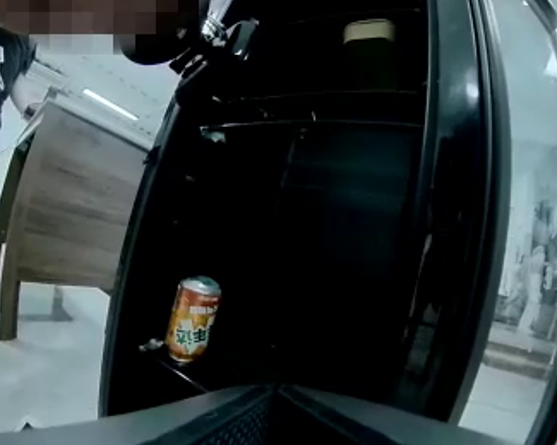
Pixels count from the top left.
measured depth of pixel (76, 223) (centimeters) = 68
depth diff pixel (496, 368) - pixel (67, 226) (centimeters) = 95
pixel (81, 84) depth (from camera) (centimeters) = 355
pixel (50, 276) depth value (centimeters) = 61
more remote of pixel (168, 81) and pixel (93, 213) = pixel (168, 81)
